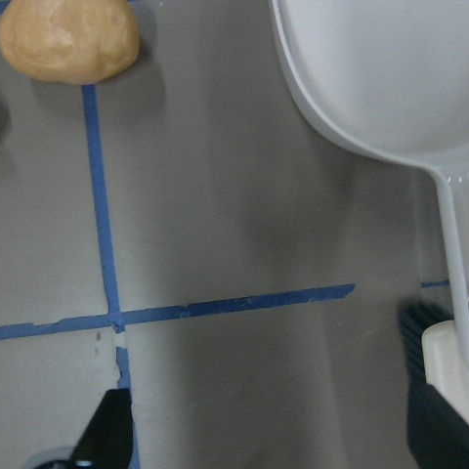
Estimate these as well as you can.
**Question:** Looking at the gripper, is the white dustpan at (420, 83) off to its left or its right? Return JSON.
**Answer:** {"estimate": "right"}

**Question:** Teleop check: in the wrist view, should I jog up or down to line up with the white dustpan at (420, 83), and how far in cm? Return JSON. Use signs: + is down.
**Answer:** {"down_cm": -15.2}

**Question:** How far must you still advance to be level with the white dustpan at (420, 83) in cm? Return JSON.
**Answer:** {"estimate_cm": 20.6}

